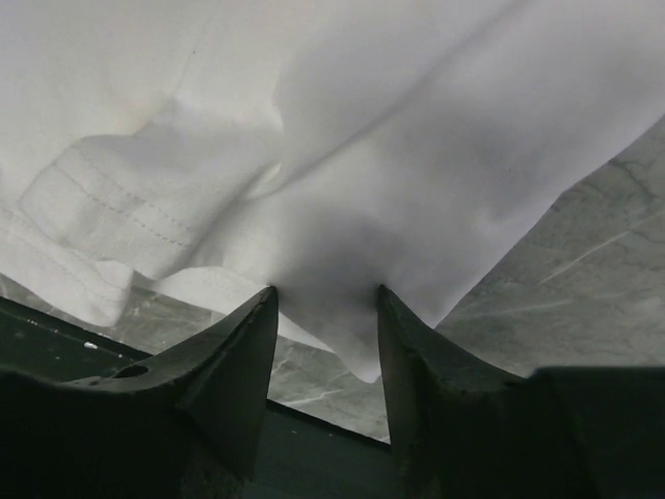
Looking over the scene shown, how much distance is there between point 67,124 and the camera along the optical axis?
0.398ft

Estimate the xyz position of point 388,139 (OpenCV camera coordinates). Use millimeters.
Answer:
(13, -30, 113)

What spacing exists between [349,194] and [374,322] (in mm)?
55

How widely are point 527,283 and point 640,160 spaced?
51 millimetres

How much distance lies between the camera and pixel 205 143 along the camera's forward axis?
113 millimetres

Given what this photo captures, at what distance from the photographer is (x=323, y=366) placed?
0.179 meters

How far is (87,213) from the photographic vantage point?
4.11 inches

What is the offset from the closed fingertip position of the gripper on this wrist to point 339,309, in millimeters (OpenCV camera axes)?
(5, 4, 1)

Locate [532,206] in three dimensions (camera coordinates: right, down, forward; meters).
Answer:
(0.058, -0.012, 0.122)

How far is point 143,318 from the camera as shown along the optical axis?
172mm

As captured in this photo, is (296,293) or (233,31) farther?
(296,293)

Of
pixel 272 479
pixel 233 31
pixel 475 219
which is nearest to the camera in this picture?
pixel 233 31

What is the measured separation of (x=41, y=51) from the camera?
0.109 m

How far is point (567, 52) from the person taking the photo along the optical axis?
9.6 centimetres

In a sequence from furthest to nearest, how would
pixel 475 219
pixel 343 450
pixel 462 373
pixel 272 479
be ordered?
pixel 272 479
pixel 343 450
pixel 475 219
pixel 462 373

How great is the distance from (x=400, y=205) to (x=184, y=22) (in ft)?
0.245

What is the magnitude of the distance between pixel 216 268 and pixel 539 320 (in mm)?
121

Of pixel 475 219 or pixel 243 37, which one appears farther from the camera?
pixel 475 219

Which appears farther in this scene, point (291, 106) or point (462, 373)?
point (291, 106)

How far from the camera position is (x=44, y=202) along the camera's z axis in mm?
103

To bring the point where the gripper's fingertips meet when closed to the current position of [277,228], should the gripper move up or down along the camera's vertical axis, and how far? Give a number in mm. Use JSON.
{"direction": "up", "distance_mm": 25}

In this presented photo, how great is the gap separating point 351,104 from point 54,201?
8.0cm

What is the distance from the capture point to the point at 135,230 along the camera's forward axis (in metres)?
0.109

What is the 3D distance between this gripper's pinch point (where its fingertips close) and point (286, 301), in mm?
15

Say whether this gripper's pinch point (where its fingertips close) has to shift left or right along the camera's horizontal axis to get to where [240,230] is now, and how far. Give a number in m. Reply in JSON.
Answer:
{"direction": "left", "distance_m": 0.027}

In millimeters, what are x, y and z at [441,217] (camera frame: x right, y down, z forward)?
(30, -9, 123)

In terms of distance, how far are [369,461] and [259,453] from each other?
0.195ft
